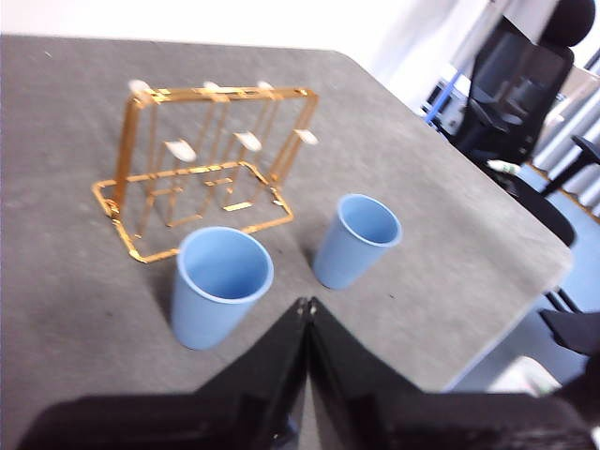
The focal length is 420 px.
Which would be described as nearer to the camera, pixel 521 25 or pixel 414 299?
pixel 414 299

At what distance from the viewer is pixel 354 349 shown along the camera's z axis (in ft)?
0.31

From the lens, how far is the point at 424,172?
2.833 feet

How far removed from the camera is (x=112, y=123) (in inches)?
23.62

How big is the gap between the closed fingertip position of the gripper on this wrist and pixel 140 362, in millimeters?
317

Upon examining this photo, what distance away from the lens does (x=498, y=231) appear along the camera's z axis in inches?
32.21

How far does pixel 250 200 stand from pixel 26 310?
30.0cm

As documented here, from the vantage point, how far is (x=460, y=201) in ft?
2.76

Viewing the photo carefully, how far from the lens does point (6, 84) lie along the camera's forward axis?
56.8 cm

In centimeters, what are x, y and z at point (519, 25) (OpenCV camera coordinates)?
(56.7, -53.3, 113.9)

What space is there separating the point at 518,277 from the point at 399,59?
91.3 centimetres

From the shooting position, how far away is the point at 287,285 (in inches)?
20.53

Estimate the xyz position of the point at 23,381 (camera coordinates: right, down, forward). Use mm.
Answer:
(-229, 126, 345)

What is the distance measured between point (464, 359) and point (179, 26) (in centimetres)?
77.3

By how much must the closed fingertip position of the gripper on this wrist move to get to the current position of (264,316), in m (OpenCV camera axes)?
(-0.047, 0.075, 0.346)

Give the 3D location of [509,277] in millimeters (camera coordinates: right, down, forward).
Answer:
(342, 87, 723)

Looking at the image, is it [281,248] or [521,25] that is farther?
[521,25]

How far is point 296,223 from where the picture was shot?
0.61m

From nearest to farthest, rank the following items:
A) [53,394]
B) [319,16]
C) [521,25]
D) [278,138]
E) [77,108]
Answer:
[53,394] → [77,108] → [278,138] → [319,16] → [521,25]

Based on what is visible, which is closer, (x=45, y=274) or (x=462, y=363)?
(x=45, y=274)

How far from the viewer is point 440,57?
60.30 inches

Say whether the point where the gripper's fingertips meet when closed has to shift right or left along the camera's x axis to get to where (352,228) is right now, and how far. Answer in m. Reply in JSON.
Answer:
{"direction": "right", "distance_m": 0.058}

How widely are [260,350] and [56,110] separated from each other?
1.986 ft

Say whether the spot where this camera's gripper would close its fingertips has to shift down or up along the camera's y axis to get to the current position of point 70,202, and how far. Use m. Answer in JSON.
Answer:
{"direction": "up", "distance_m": 0.053}

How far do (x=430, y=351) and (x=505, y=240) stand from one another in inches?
14.41

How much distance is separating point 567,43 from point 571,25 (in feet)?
0.28

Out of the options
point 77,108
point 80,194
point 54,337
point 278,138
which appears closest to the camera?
point 54,337
